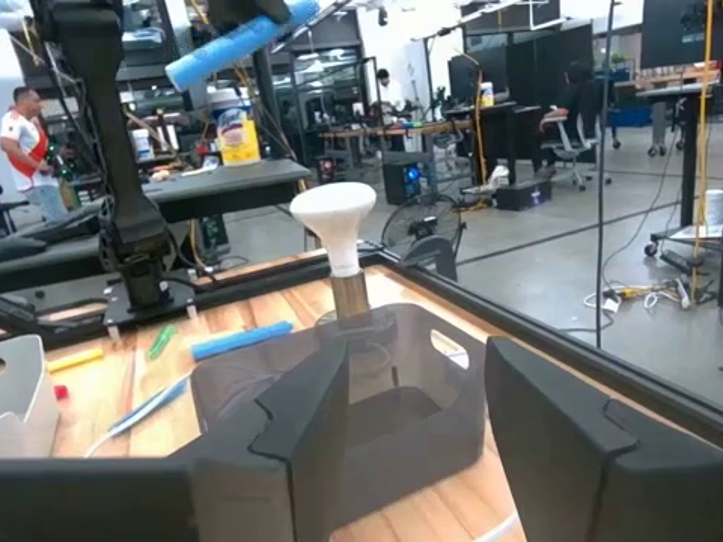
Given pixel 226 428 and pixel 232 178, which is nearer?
pixel 226 428

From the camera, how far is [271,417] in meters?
0.068

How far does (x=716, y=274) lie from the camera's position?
2.487 meters

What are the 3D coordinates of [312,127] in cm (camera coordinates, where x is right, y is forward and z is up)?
(-52.8, 532.1, 156.1)

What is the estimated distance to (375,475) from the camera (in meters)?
0.307

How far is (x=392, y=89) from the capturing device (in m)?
5.269

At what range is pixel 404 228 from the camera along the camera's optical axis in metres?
3.103

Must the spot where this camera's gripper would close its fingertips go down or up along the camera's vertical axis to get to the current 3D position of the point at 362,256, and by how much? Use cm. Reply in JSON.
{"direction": "up", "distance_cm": 4.4}

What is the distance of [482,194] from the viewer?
15.665 feet

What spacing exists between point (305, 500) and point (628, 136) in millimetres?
5970

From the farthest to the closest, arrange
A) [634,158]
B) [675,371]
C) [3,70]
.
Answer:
[634,158]
[3,70]
[675,371]

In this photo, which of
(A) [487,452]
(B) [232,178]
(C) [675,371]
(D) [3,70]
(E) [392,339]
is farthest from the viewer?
(D) [3,70]

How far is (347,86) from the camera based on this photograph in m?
5.262

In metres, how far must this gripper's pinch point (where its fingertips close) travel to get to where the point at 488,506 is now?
0.248

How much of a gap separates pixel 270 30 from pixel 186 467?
1.240 ft

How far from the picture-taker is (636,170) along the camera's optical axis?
183.96 inches

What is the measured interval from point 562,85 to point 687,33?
232.5 centimetres

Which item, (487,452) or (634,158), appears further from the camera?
(634,158)

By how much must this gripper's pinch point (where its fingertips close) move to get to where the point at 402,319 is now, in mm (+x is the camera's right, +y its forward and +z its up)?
(23, 313, -23)

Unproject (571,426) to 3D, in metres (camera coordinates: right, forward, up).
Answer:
(0.030, 0.069, -0.022)

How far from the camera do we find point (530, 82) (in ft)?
14.254

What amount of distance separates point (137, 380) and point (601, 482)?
576 mm

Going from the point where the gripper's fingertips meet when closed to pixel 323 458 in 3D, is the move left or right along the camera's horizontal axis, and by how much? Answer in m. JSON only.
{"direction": "left", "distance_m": 0.019}

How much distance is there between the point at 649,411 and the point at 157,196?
92.0 cm

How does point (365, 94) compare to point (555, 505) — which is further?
point (365, 94)

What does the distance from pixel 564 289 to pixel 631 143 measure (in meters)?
3.204

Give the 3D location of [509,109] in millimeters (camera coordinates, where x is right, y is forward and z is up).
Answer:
(1322, 4298, 1439)
